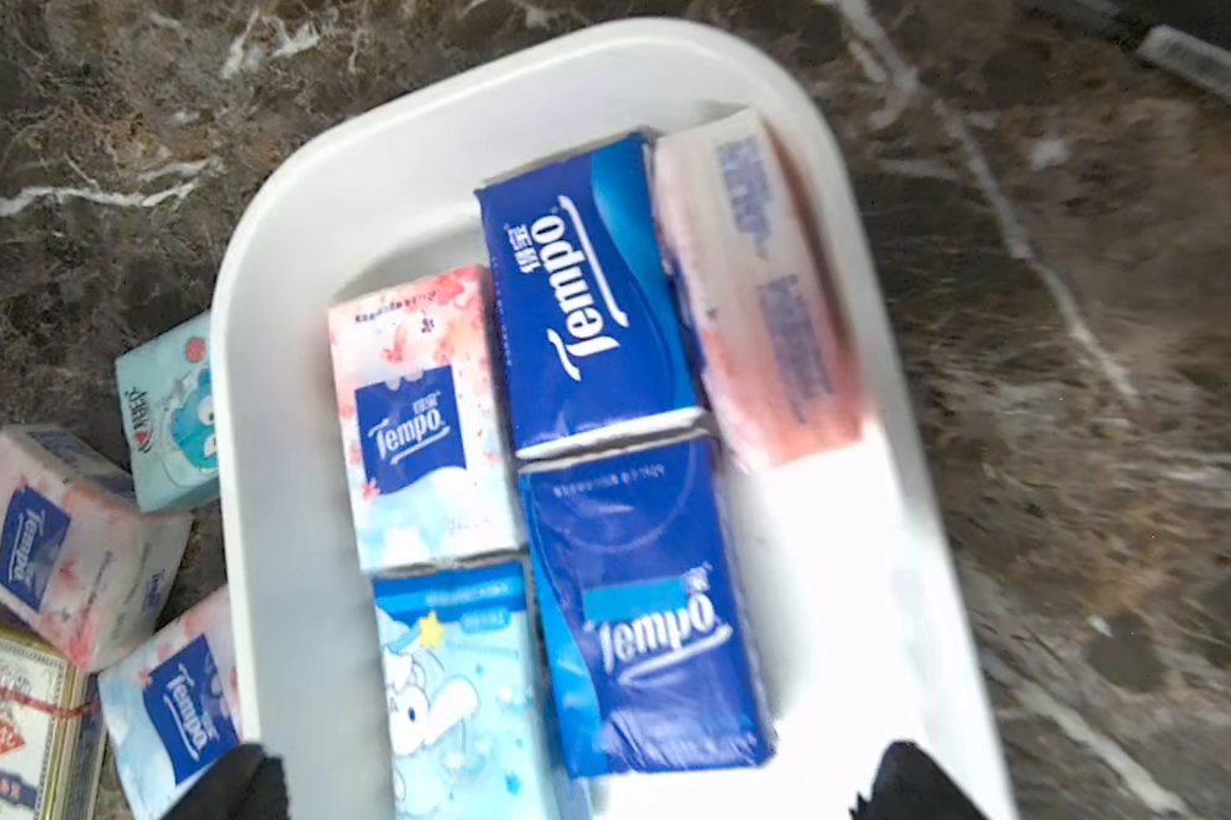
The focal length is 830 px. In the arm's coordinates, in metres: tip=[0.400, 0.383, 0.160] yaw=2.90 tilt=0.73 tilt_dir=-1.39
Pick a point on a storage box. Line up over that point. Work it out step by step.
Storage box: at (909, 542)
Spot straight below the gripper: (722, 625)
Gap right in the image: about 0.041 m
Gap up in the image: about 0.020 m
Image right, in the arm's axes = (cos(yaw), sin(yaw)) = (cos(2.90), sin(2.90)) = (-0.971, 0.239)
Image up, in the arm's axes = (-sin(yaw), cos(yaw)) = (-0.239, -0.971)
Move = gap right * image right + gap up * image up = 0.041 * (-0.971, 0.239) + 0.020 * (-0.239, -0.971) = (-0.045, -0.010) m
Goal = tip + move = (0.400, 0.383) + (-0.045, -0.010) = (0.355, 0.373) m
Length of the move = sqrt((-0.045)^2 + (-0.010)^2) = 0.046 m
Lined up before the move (within 0.02 m)? 0.046 >= 0.02, so no
